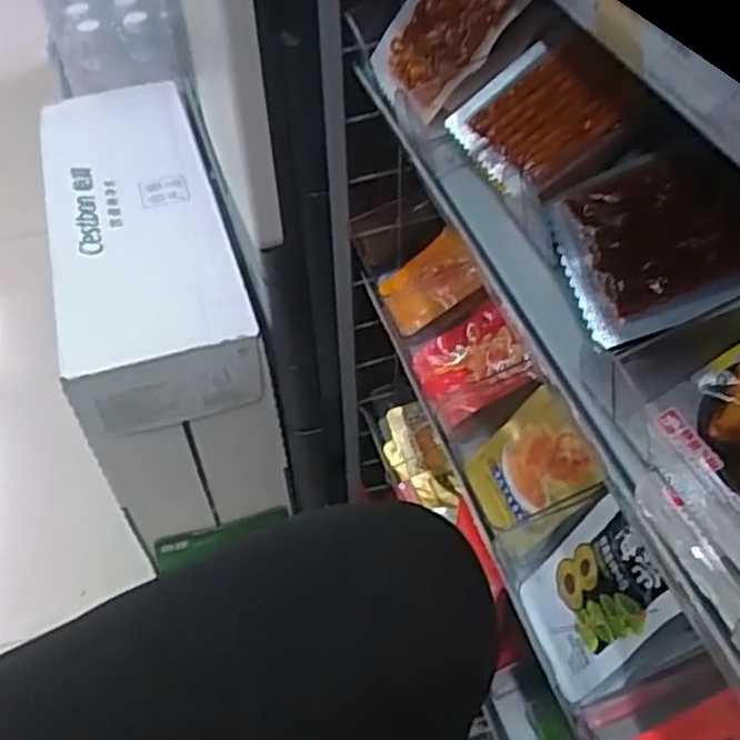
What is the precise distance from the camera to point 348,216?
0.603 meters

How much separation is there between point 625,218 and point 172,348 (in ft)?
1.572

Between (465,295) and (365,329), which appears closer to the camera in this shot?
(465,295)

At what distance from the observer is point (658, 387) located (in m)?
0.313

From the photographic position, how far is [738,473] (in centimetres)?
27.9

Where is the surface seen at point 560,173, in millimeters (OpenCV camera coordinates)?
(92, -95, 384)

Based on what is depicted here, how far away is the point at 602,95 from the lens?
15.49 inches

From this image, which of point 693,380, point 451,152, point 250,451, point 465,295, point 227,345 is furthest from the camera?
point 250,451

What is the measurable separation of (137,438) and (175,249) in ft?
0.663

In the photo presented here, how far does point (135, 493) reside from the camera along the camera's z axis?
84.4cm

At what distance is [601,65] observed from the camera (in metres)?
0.399

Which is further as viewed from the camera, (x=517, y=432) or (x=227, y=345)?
(x=227, y=345)

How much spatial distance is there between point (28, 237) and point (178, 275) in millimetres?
820

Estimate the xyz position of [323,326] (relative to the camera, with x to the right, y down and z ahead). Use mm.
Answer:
(-42, -40, 716)

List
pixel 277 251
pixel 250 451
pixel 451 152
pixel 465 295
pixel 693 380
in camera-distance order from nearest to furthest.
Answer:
pixel 693 380, pixel 451 152, pixel 465 295, pixel 277 251, pixel 250 451

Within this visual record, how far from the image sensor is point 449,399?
52.5 cm

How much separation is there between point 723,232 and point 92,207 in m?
0.718

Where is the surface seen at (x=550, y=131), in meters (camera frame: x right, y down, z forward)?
(0.091, -0.120, 0.400)

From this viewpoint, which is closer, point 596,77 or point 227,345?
point 596,77

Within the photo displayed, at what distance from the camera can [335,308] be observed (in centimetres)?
69.1

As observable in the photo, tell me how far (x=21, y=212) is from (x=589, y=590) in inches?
53.93

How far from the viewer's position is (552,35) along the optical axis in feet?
1.418

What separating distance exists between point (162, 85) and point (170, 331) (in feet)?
1.548
